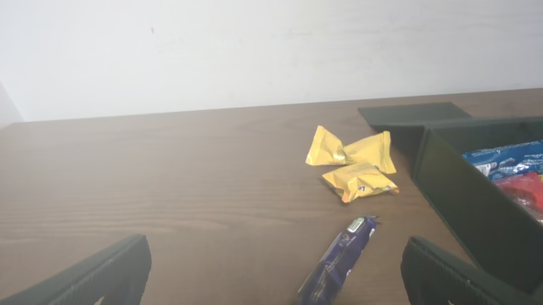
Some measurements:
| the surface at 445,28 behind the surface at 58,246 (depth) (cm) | 24.4 |
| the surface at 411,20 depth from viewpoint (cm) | 54.4 |
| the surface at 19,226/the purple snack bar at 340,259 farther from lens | surface at 19,226 |
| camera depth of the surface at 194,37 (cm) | 55.1 |
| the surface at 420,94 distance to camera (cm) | 62.6 |
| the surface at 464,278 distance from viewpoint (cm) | 6.4 |
